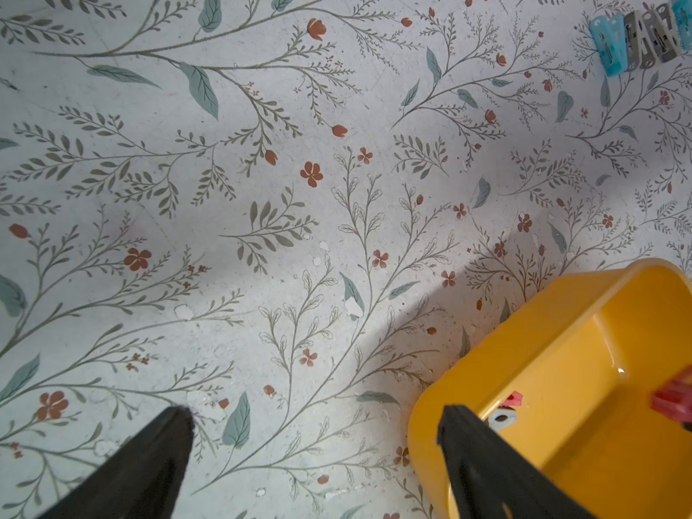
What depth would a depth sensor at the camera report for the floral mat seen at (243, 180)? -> 20.4 cm
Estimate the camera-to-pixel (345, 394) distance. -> 22.0 cm
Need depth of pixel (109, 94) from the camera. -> 17.9 cm
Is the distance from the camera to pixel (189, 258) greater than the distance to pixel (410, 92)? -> No
